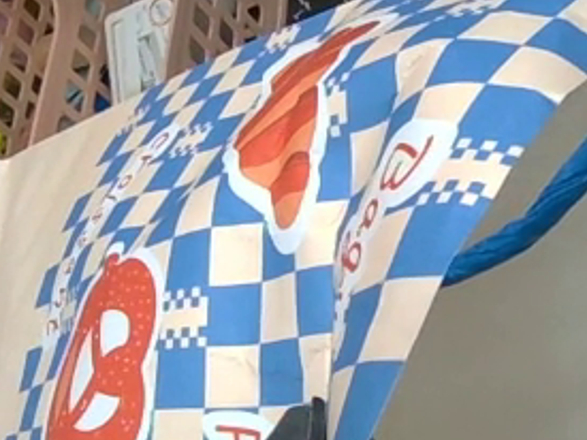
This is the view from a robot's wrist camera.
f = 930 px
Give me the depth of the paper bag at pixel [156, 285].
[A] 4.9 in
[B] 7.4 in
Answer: B
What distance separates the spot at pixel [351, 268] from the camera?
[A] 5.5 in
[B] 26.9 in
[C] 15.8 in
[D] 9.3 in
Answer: A
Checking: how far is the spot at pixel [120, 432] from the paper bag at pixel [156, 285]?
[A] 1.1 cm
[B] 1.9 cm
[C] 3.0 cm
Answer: C
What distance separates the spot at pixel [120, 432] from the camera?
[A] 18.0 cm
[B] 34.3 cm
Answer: A
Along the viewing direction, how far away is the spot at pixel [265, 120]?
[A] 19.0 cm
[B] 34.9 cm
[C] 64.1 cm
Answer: A
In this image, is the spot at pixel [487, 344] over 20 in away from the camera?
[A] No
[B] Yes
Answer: A
